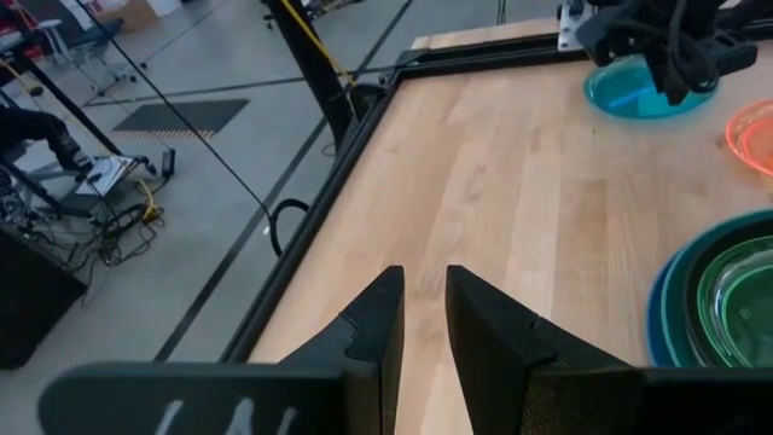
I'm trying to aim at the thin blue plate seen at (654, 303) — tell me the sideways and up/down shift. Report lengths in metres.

0.209m right and 0.119m down

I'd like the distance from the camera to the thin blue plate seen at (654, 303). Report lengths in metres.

0.322m

